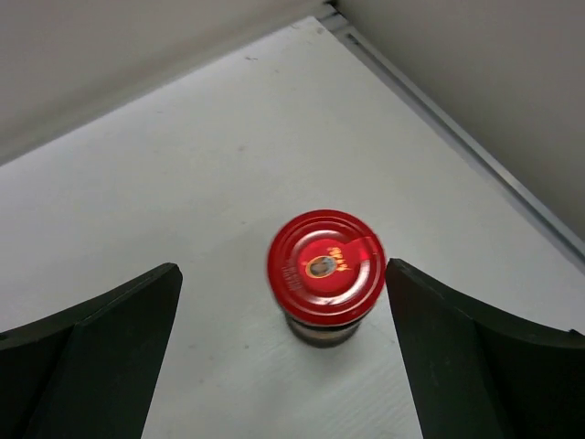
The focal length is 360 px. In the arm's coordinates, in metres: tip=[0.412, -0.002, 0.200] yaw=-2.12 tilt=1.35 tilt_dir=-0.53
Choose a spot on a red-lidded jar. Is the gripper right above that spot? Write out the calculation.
Red-lidded jar: at (325, 256)
Spot straight below the gripper: (292, 298)
Offset right in the image ≈ 0.019 m
Offset up in the image ≈ 0.022 m
Image right, in the arm's axes = (cos(yaw), sin(yaw)) = (cos(-2.12), sin(-2.12)) = (-0.522, -0.853)
Image up, in the arm's axes = (-sin(yaw), cos(yaw)) = (0.853, -0.522)
Move = offset right * image right + offset up * image up = 0.019 * (-0.522, -0.853) + 0.022 * (0.853, -0.522) = (0.009, -0.028) m
Goal = tip + move = (0.412, -0.002) + (0.009, -0.028) = (0.421, -0.030) m
Length of the move = sqrt(0.009^2 + (-0.028)^2) = 0.029 m
Lined up (within 0.02 m)? 0.029 >= 0.02, so no
